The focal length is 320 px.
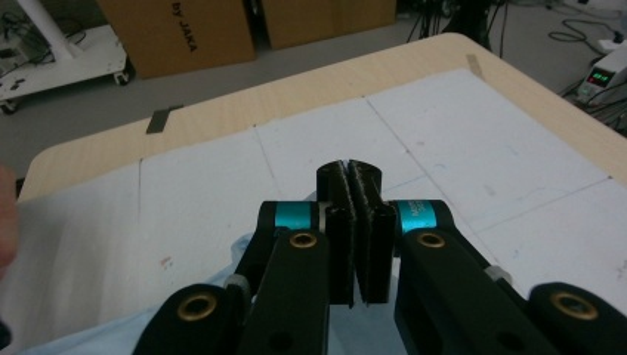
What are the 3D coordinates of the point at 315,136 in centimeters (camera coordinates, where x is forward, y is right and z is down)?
(32.9, 0.2, -4.0)

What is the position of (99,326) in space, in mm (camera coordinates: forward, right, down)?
(221, -148, 104)

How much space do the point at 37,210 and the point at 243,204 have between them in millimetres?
201

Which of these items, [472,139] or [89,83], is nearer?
[472,139]

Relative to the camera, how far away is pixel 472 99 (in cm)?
34.4

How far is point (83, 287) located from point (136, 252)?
0.141 ft

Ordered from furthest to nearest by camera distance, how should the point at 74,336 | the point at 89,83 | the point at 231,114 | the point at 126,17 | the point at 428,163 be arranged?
the point at 89,83
the point at 126,17
the point at 231,114
the point at 428,163
the point at 74,336

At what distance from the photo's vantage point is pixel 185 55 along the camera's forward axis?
1.661 m

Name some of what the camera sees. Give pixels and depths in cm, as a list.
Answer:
- cloth [108,339]: 21.2 cm

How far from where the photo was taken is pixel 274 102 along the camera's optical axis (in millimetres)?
405

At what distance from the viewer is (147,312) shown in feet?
0.728

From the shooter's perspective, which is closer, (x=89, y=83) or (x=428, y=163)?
(x=428, y=163)

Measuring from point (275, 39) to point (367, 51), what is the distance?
501 millimetres

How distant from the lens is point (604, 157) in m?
0.297

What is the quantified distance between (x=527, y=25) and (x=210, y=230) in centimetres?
213.9

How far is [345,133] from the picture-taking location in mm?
327

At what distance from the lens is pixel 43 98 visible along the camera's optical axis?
1713 mm

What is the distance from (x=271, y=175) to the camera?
11.78 inches
